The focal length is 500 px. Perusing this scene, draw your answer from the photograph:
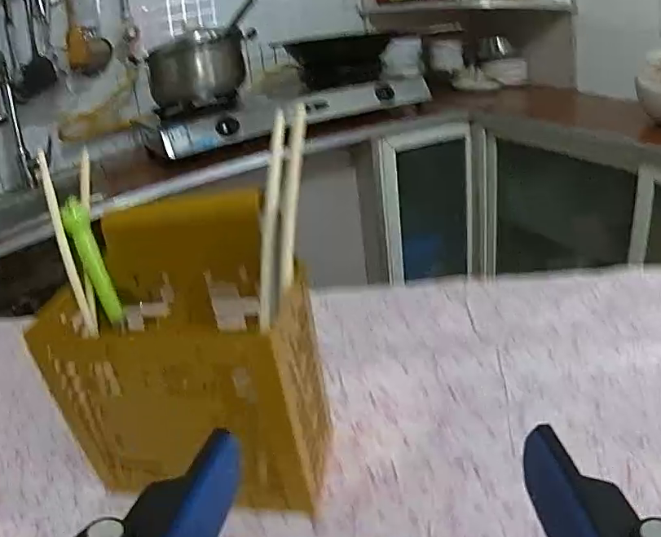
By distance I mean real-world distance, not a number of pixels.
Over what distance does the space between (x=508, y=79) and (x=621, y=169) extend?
0.817 meters

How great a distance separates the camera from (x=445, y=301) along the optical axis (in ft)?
1.462

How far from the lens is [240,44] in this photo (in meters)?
1.130

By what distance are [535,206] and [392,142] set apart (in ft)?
1.392

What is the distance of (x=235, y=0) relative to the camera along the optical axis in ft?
4.659

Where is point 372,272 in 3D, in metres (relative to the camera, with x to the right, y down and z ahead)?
(0.117, 0.011, 1.387)

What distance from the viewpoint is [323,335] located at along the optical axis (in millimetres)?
426

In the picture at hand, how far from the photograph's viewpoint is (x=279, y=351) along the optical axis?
0.223m

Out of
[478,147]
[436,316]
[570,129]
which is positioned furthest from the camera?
[478,147]

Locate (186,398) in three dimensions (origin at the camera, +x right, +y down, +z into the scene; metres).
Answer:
(-0.073, 0.063, 0.237)

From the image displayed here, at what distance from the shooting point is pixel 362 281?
1400mm

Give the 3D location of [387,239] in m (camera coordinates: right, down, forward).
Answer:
(0.147, -0.077, 1.299)

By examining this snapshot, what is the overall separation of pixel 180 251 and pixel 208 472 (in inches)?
8.17

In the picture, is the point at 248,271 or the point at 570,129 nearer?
the point at 248,271

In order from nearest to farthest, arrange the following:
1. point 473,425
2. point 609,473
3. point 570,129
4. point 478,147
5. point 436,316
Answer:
point 609,473, point 473,425, point 436,316, point 570,129, point 478,147

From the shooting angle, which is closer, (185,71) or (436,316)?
(436,316)

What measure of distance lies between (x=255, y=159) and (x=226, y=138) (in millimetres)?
93

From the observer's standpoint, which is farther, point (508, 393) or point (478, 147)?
point (478, 147)

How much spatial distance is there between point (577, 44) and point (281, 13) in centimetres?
100.9

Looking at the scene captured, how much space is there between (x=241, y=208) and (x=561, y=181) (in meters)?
1.091

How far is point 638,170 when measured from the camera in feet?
2.936

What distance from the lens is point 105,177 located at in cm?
111.8

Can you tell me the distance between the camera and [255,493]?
0.865ft
